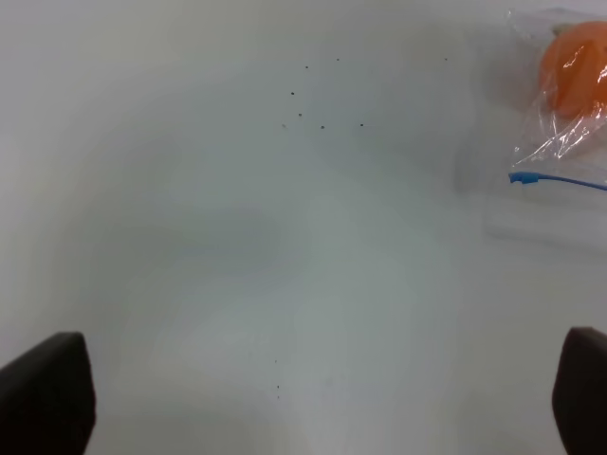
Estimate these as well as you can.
i need the depth for the point at (4,225)
Roughly is fine. Write numbers in words.
Four hundred twenty-six millimetres

Please tell me the depth of the point at (361,182) as seen from the camera. Roughly is fine. Write numbers in words.
Four hundred fifty millimetres

The point at (453,403) is how far from the camera? Roughly is fine. Write numbers in words.
Three hundred sixty-one millimetres

Is the point at (153,383) further back in the scene than the point at (405,214)? Answer yes or no.
No

Measure the straight-line distance from the point at (153,383) to the point at (453,403). Roughly is fine. Write numbers in words.
One hundred eighty-nine millimetres

the depth at the point at (176,206)? Roughly is fine. Write numbers in words.
Four hundred thirty-seven millimetres

From where this photo was taken, how far away is the point at (390,244)? Roughly is fine. Write numbers in words.
Four hundred twenty-one millimetres

